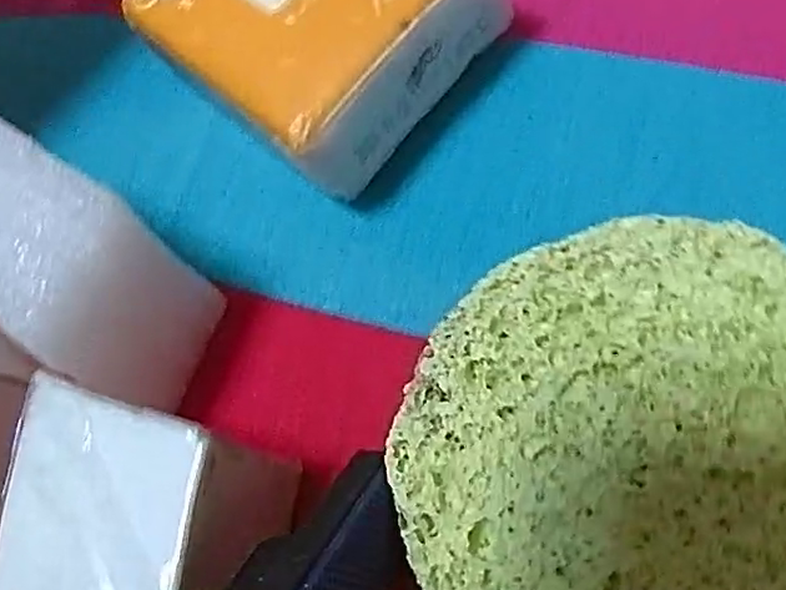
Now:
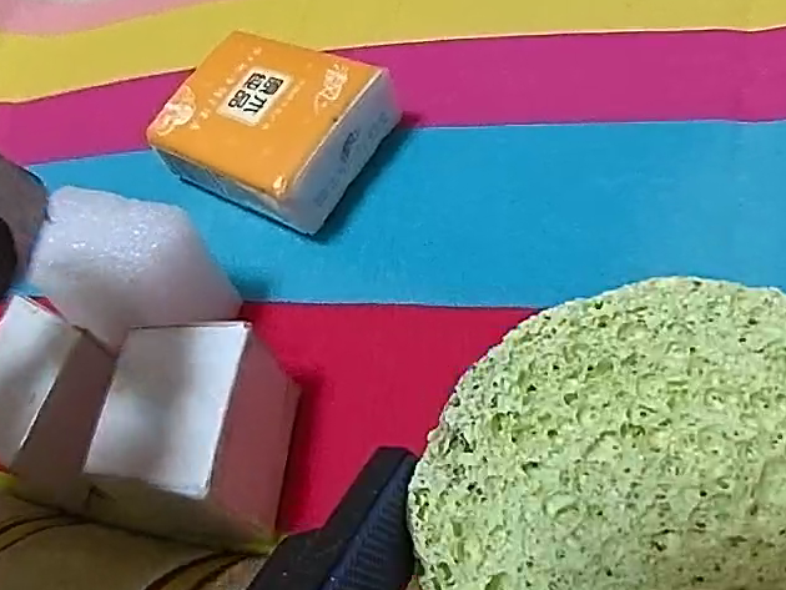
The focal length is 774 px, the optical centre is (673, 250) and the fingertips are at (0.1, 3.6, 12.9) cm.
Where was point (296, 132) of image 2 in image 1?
[337, 37]
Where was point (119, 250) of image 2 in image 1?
[22, 251]
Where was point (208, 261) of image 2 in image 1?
[164, 260]
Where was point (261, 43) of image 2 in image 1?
out of view
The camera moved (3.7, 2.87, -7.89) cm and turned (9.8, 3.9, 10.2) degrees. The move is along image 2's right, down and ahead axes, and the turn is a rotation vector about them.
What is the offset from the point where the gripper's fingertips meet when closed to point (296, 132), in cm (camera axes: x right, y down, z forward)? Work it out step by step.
Same point in image 1: (337, 37)
Lens distortion: large, but it has little effect on this depth
Corrected for the turn = (337, 37) rotated by (-9.8, -3.9, -10.2) degrees = (261, 236)
Disparity in y = 236 - 132 = 104 px
Pixels from centre = 236 - 250 = -14 px
Depth = (focal length × move down - pixels from centre × move ahead) / disparity = (774 × 2.87 - (-14) × (-7.89)) / 104 = (2221.38 - 110.46) / 104 = 2110.92 / 104 = 20.3 cm
Right of the camera ≈ -10.9 cm
Down from the camera ≈ -3.4 cm
From the fingertips = (right, down, depth) - fingertips = (-10.9, -3.4, 20.3) - (0.1, 3.6, 12.9) = (-11.0, -7.0, 7.4) cm
Would the fingertips close on that exact spot? no
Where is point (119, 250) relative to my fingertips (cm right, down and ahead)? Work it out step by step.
Same point in image 1: (22, 251)
Lens distortion: large, but it has little effect on this depth
Corrected for the turn = (22, 251) rotated by (-9.8, -3.9, -10.2) degrees = (-71, 521)
Disparity in y = 521 - 250 = 271 px
Pixels from centre = 521 - 250 = 271 px
Depth = (focal length × move down - pixels from centre × move ahead) / disparity = (774 × 2.87 - 271 × (-7.89)) / 271 = (2221.38 - (-2138.19)) / 271 = 4359.57 / 271 = 16.1 cm
Right of the camera ≈ -14.2 cm
Down from the camera ≈ 0.0 cm
From the fingertips = (right, down, depth) - fingertips = (-14.2, 0.0, 16.1) - (0.1, 3.6, 12.9) = (-14.3, -3.6, 3.2) cm
Would the fingertips close on that exact spot? no
